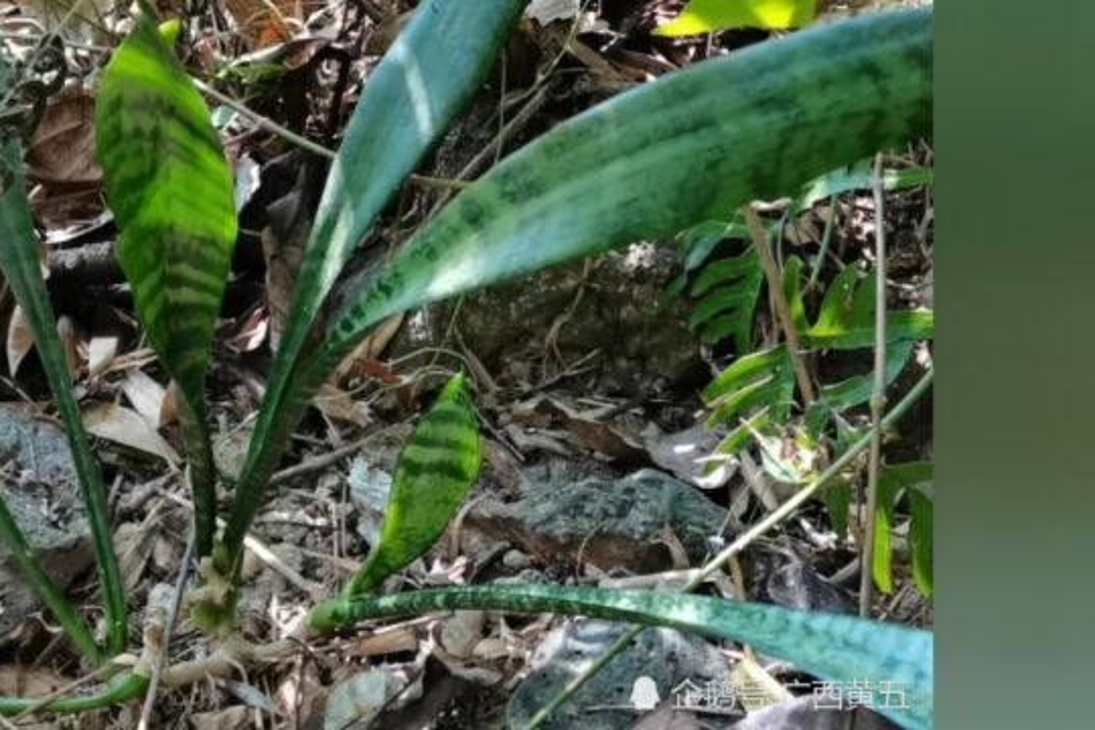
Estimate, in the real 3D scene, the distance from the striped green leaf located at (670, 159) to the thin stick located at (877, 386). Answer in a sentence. Going straight from the striped green leaf located at (670, 159) to the thin stick located at (877, 386) covers 0.214m.
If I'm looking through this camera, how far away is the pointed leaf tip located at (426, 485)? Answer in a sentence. The distance between the lens and the pointed leaf tip located at (426, 485) is 1.036m.
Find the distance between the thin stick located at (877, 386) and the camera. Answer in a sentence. From the lens, the thin stick located at (877, 386) is about 1.049m away.
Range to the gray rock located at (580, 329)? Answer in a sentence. The gray rock located at (580, 329) appears at a camera distance of 1.088m.
